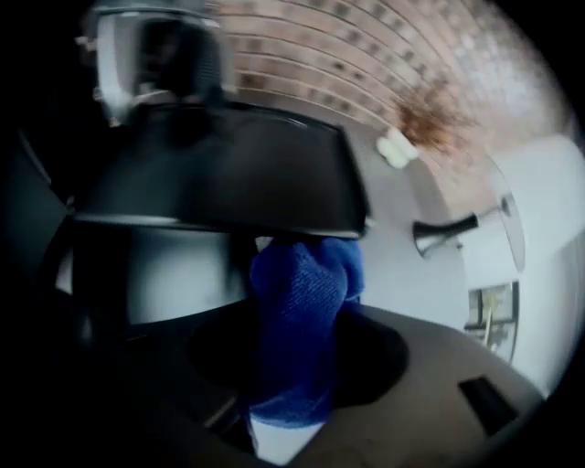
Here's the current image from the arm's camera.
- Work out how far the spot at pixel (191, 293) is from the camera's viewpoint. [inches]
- 4.3 inches
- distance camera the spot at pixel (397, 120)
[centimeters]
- 42.0 centimeters
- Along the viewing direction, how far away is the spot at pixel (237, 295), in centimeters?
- 11.9 centimeters
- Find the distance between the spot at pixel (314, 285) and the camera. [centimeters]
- 6.9 centimeters
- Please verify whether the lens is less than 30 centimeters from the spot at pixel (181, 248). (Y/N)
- Y
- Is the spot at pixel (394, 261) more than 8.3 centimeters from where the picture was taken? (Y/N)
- Y
